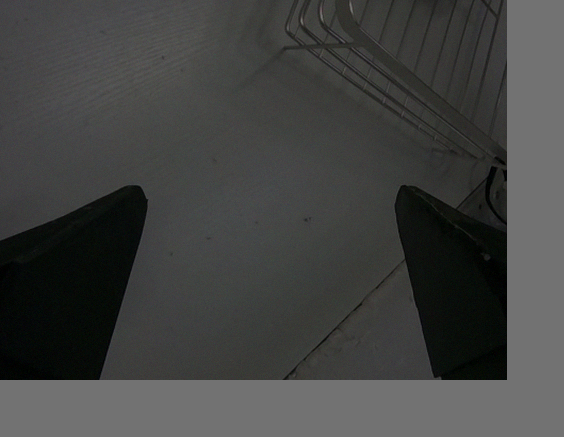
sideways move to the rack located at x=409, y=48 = right by 14.5 centimeters
